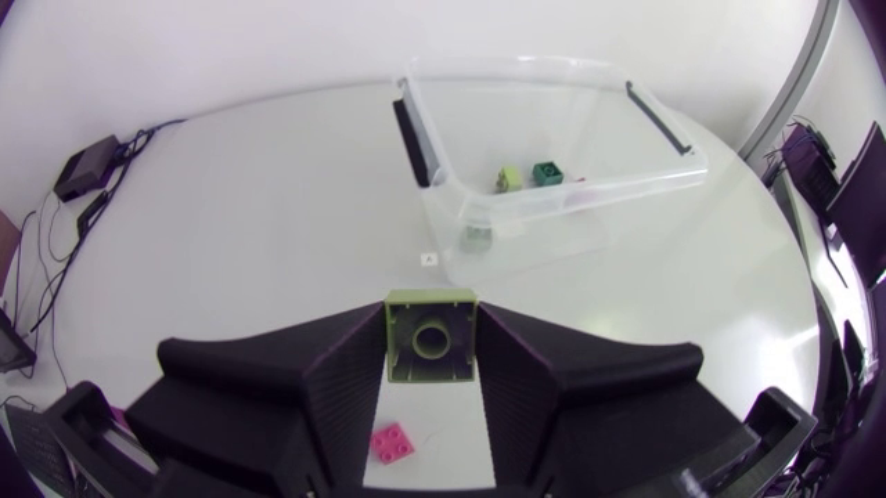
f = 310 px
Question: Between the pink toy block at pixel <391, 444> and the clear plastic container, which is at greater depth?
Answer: The clear plastic container.

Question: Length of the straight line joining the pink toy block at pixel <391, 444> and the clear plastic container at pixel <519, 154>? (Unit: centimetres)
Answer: Approximately 36.0 centimetres.

